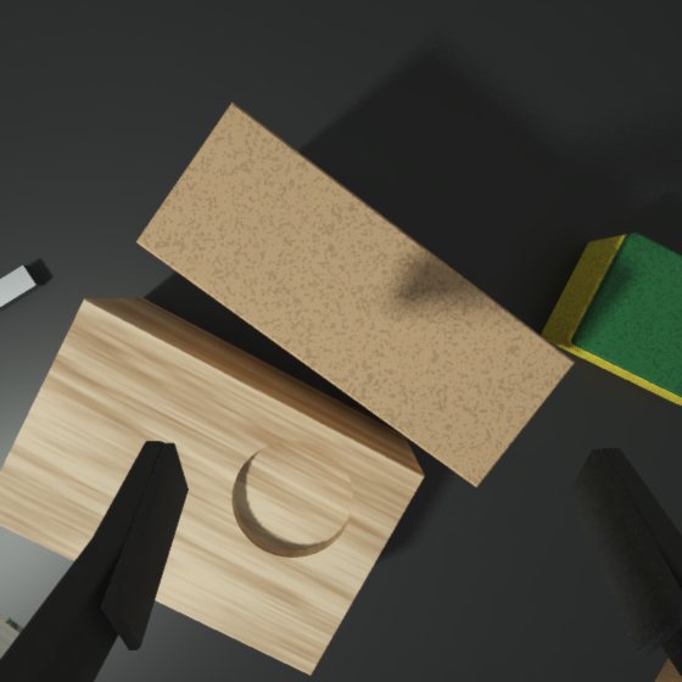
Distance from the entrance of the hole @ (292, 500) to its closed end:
6 millimetres
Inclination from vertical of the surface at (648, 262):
90°
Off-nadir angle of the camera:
6°
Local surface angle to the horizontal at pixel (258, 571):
0°
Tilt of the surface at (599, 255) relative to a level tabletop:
90°
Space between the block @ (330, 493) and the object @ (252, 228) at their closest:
14 millimetres
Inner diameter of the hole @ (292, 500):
50 millimetres
